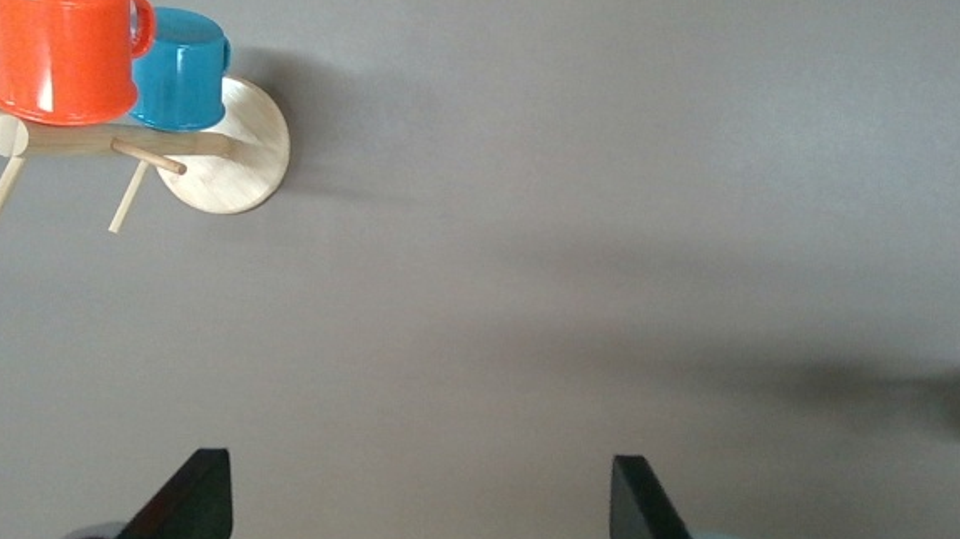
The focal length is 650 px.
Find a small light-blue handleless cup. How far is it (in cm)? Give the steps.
Location: (177, 74)
Edge pixels: (174, 131), (186, 10)
Size in pixels = sqrt((186 - 174)**2 + (131 - 10)**2) = 122 px
Actual size ~ 9.1 cm
Depth = focal length * actual size / size in pixels = 650 * 9.1 / 122 = 48.5 cm
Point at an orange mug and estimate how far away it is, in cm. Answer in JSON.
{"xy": [62, 44], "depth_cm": 32.4}
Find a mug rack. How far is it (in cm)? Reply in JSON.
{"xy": [221, 169], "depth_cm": 61.3}
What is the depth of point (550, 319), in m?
0.64
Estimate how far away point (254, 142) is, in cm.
61.0
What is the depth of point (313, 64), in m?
0.61
